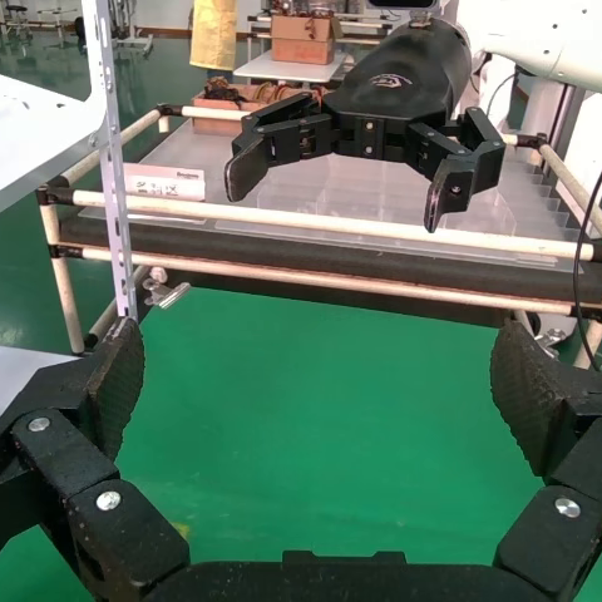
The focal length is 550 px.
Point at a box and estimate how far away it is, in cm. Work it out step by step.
Position in the image: (302, 34)
Opposite edges: (273, 38), (334, 41)
Apparent size = sqrt((334 - 273)^2 + (41 - 38)^2) = 61 px
Real size: about 38.3 cm
Distance from the camera = focal length * real size / apparent size = 550 * 38.3 / 61 = 345.3 cm
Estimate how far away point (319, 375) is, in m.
0.699
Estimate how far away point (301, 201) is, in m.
1.138
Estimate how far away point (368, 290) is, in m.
1.009
